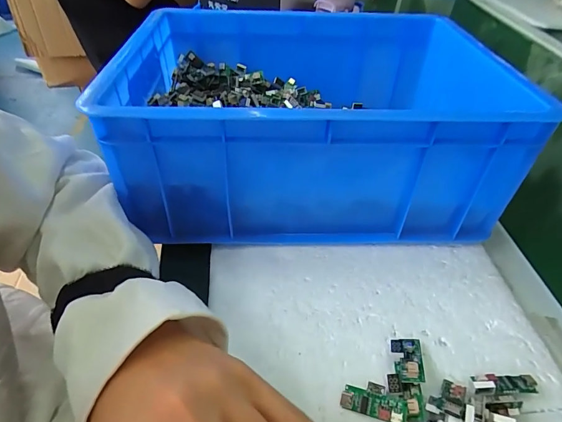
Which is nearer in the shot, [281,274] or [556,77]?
[281,274]

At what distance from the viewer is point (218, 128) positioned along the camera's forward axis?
0.25 m

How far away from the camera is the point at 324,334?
263 millimetres

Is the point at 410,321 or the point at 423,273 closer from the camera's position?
the point at 410,321

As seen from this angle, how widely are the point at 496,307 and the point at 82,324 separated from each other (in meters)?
0.29

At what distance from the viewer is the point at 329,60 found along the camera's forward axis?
46.8 cm

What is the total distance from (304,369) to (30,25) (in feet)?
4.48

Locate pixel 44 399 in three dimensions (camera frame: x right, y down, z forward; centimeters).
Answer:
(-18.9, 15.1, 28.5)

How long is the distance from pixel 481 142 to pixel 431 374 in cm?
16.6

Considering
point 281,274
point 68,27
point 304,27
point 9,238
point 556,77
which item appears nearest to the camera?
point 9,238

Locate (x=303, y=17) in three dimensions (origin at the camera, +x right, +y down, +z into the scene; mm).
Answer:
(25, -216, 423)

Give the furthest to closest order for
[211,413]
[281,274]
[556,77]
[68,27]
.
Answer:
[68,27]
[556,77]
[281,274]
[211,413]

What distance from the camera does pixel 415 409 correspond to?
0.22 meters

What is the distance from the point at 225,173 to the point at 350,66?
0.28m

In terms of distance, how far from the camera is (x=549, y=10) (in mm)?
968

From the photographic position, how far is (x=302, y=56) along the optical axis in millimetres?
462

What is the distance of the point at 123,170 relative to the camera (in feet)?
0.90

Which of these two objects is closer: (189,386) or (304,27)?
(189,386)

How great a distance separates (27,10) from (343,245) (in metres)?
1.29

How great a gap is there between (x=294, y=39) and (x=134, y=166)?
10.48 inches

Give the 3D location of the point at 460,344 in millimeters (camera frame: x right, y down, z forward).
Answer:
(131, 98, 261)

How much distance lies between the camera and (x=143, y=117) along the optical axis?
0.785 ft

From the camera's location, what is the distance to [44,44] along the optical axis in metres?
1.17
